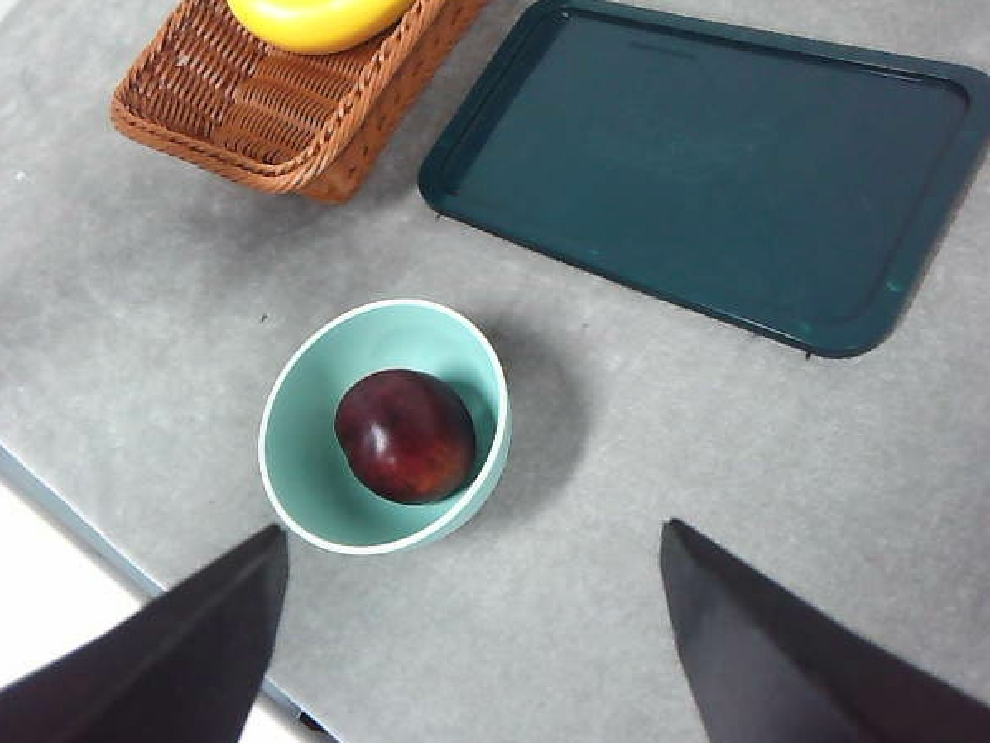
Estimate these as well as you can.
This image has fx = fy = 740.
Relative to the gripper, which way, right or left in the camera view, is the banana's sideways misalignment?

Left.

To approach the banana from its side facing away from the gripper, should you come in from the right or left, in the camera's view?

Left.

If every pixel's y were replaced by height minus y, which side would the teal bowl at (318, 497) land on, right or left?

Left.

